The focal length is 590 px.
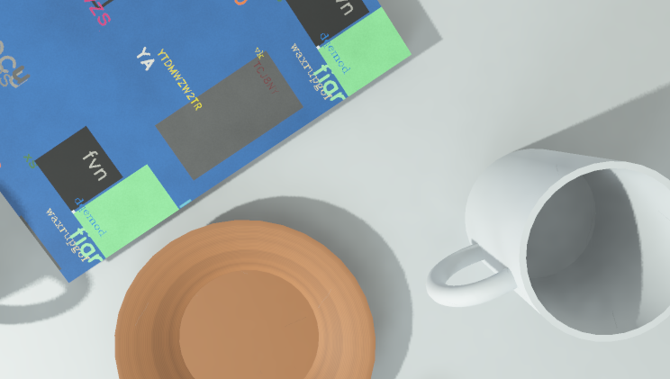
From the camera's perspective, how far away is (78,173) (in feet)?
1.04

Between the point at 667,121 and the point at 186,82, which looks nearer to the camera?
the point at 186,82

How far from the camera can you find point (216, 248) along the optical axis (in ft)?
1.07

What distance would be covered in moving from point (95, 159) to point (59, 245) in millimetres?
51

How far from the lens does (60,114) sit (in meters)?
0.31

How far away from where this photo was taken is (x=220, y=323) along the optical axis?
342 millimetres

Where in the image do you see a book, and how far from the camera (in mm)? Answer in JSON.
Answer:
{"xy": [150, 85], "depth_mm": 312}

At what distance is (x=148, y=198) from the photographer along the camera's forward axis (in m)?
0.32

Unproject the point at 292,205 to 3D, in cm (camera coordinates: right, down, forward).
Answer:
(-2.4, 0.9, 33.8)

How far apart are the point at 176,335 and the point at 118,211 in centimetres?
7.9

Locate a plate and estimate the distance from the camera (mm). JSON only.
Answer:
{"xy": [245, 319], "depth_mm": 342}

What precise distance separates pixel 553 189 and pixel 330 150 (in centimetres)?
13.1

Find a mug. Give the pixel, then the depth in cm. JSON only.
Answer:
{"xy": [578, 243], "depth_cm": 34.1}

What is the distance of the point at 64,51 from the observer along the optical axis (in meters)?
0.31

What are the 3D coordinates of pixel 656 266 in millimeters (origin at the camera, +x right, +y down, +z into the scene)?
(151, 36, 274)

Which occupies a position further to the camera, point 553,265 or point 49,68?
point 553,265

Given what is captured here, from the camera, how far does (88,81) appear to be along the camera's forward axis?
0.31 metres

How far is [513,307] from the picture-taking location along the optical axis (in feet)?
1.15

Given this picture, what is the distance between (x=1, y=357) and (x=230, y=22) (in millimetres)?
234
